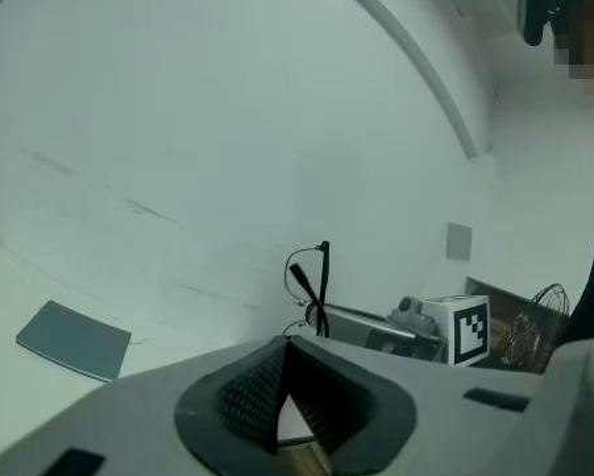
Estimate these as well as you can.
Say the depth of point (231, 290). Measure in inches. Around 21.5 in.
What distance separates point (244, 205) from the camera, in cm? That's 51.8 cm.
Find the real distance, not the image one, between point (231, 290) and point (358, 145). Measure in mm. I'd say 630 mm.
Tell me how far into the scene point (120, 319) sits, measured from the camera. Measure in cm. About 38.3 cm.
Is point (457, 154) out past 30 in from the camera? Yes.
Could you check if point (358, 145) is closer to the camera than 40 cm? No.
